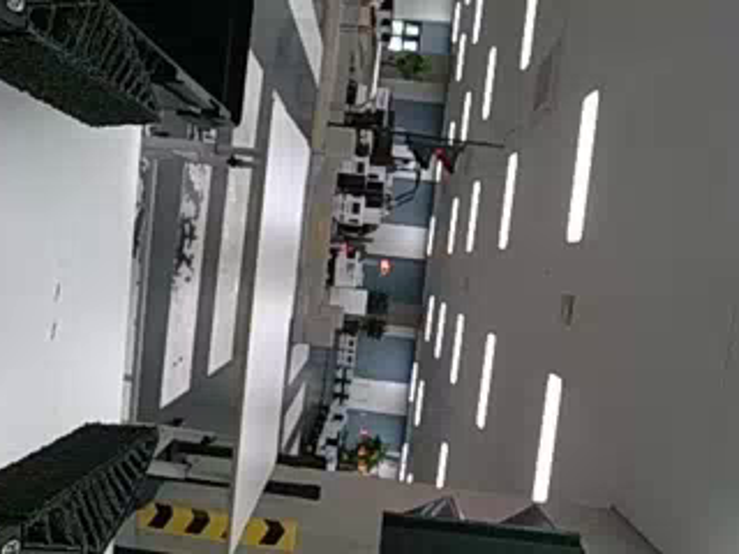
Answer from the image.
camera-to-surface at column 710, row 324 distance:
2.53 metres.
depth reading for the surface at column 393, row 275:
12.69 metres.
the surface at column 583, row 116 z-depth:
4.52 metres.
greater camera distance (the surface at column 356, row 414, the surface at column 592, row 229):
The surface at column 356, row 414.
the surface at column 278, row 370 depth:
1.67 metres.
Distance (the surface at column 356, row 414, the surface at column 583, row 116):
10.09 metres.
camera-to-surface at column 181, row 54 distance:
0.46 metres.
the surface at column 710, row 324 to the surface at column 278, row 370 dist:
2.17 metres.
